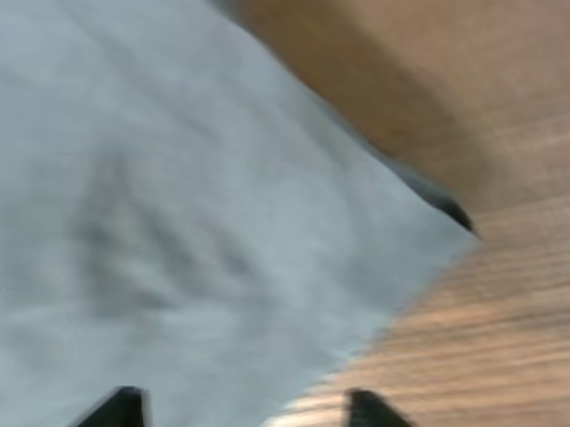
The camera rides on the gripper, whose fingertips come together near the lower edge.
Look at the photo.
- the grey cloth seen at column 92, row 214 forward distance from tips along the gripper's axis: 83 millimetres
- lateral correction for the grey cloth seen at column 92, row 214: Left
